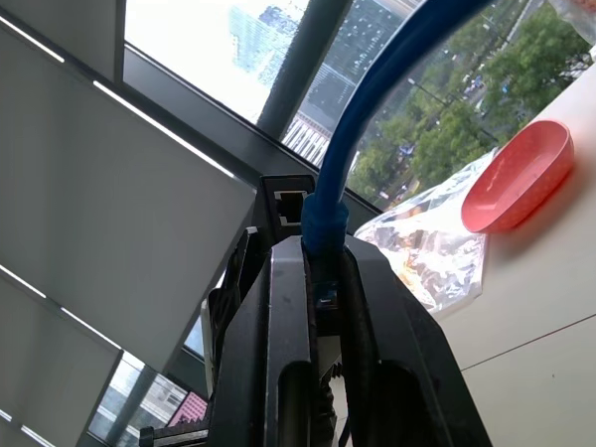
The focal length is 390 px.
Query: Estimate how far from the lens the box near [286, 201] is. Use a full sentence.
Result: The distance from the camera to the box near [286, 201] is 15 cm.
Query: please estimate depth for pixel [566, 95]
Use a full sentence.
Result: The distance from the camera to pixel [566, 95] is 55 cm.
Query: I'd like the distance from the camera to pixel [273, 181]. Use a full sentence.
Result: The camera sees pixel [273, 181] at a depth of 17 cm.
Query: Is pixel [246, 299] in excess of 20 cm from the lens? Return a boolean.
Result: false
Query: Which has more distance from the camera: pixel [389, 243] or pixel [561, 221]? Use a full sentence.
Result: Between pixel [389, 243] and pixel [561, 221], the one that lies farther from the camera is pixel [389, 243].
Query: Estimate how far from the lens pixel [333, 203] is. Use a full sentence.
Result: The image puts pixel [333, 203] at a depth of 8 cm.
